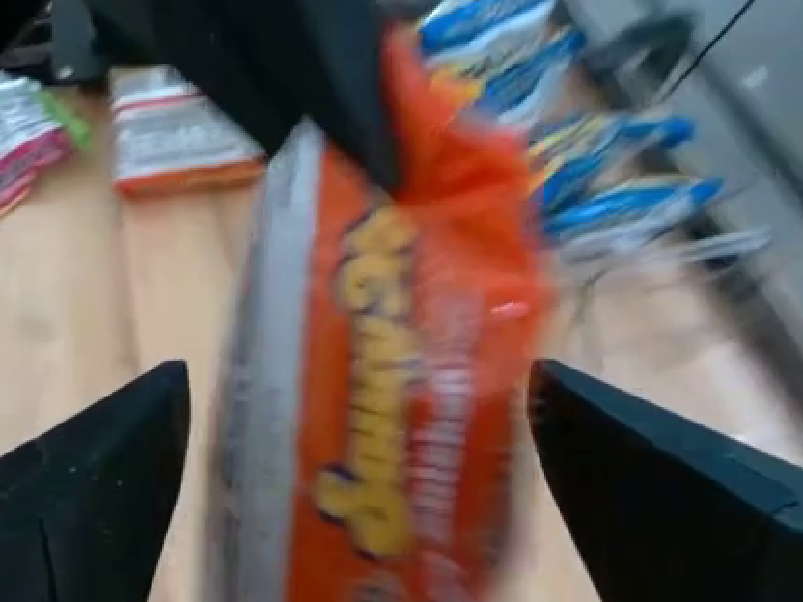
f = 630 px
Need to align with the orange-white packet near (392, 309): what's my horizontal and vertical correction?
right by 3 millimeters, up by 16 millimeters
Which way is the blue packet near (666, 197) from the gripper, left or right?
right
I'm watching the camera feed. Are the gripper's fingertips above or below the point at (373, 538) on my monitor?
above
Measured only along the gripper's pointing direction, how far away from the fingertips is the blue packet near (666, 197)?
236 millimeters
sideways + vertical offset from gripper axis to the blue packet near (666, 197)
right by 182 millimeters, down by 23 millimeters
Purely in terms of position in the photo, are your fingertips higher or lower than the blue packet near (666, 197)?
lower
